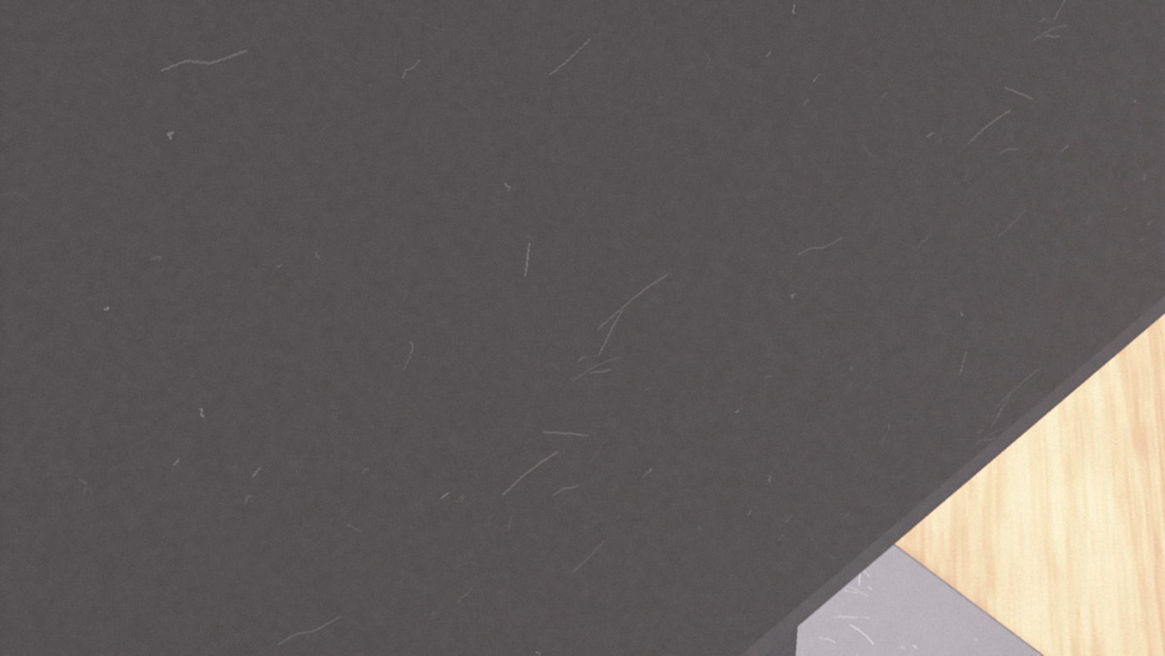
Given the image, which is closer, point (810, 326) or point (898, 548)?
point (810, 326)

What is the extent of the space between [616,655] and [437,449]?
0.13 meters

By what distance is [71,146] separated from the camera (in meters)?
0.37

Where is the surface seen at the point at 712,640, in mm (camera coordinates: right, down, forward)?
(34, 82, 635)

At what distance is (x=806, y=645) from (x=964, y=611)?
0.172 ft

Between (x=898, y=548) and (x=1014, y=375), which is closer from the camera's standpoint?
(x=1014, y=375)

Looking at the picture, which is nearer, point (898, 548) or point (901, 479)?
point (901, 479)

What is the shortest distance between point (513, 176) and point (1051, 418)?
0.43 metres

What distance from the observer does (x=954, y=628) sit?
772mm

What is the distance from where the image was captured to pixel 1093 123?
24.86 inches

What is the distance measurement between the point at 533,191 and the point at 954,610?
35.9 centimetres

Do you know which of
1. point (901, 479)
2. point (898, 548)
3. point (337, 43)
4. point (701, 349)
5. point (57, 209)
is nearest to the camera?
point (57, 209)

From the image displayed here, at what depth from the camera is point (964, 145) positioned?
1.917 ft

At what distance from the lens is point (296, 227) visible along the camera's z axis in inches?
16.39

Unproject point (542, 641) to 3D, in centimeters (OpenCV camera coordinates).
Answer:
(-0.9, 7.3, 56.6)

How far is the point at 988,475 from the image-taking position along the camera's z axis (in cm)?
82.6

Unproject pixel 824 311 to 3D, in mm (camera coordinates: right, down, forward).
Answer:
(58, -4, 578)

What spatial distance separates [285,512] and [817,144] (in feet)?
0.49

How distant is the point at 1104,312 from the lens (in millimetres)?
710

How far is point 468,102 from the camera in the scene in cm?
43.2

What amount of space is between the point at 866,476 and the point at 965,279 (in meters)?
0.06

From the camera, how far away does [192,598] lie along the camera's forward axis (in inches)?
17.88

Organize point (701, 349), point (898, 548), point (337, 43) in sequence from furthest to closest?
point (898, 548) → point (701, 349) → point (337, 43)
